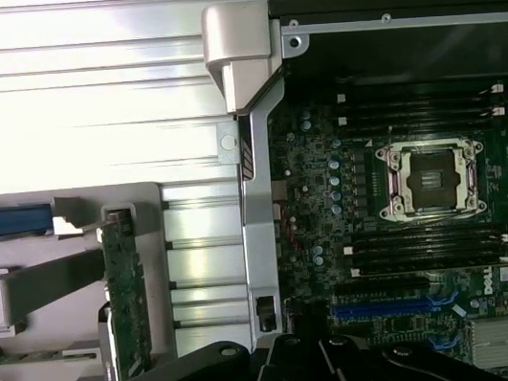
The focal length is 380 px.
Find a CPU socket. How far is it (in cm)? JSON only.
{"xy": [431, 173], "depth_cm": 35.0}
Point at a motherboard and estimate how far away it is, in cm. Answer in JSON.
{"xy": [427, 200], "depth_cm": 35.0}
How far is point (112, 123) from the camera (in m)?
0.366
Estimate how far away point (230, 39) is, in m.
0.200
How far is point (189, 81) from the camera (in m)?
0.363
